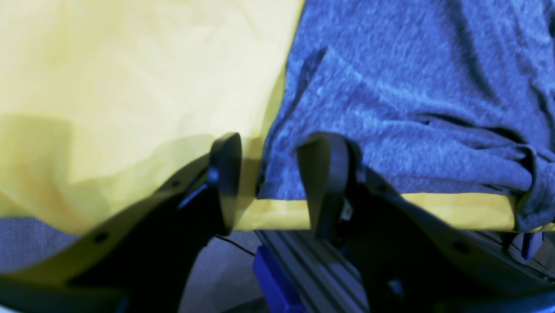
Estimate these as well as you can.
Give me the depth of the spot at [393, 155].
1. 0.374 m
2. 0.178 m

2. 0.178 m

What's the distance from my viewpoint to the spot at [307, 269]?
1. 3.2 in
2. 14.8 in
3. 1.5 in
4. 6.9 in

2. 14.8 in

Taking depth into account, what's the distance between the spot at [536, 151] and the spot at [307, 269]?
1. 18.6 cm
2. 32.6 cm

2. 32.6 cm

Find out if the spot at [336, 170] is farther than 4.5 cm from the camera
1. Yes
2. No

1. Yes

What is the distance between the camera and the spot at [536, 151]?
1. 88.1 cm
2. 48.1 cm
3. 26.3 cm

3. 26.3 cm

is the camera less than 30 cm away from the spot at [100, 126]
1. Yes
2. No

1. Yes

